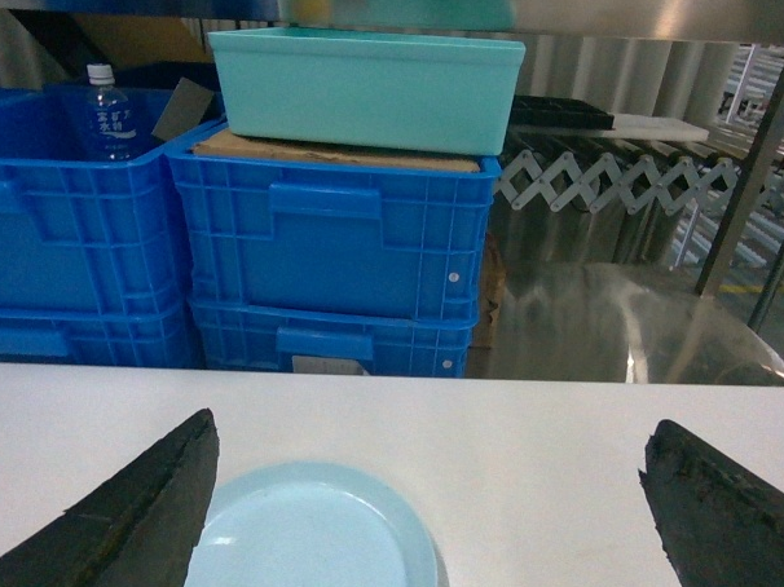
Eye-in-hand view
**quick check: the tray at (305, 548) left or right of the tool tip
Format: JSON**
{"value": "left"}

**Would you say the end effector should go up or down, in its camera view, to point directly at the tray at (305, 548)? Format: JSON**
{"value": "down"}

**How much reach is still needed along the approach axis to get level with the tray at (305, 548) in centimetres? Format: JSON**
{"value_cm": 15.4}

